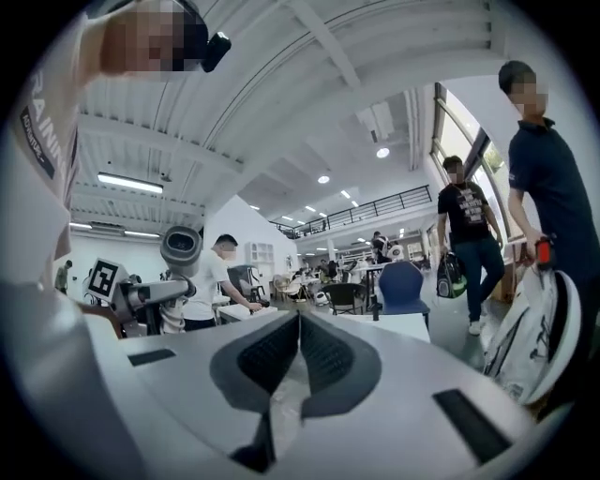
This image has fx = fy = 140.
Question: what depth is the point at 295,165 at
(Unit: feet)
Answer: 21.1

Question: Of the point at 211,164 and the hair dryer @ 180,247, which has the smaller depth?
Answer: hair dryer @ 180,247

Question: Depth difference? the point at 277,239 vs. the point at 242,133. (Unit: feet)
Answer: 13.4

